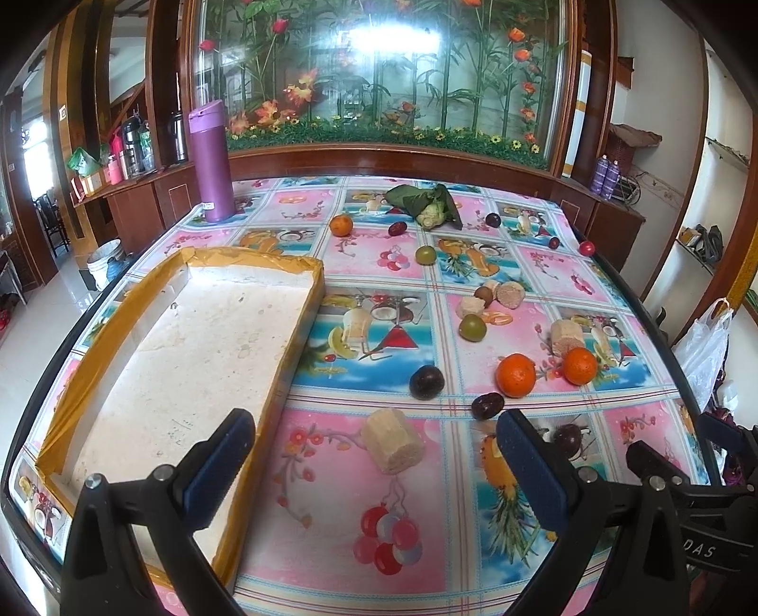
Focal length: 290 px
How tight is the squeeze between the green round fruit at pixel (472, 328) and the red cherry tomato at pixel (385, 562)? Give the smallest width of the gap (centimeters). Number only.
18
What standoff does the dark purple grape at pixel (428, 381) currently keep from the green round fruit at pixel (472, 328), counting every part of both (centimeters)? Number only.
6
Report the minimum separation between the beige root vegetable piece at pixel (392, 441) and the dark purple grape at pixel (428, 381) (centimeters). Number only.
3
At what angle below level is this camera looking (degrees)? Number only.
41
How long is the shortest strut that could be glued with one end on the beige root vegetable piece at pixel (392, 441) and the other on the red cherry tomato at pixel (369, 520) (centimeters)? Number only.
2
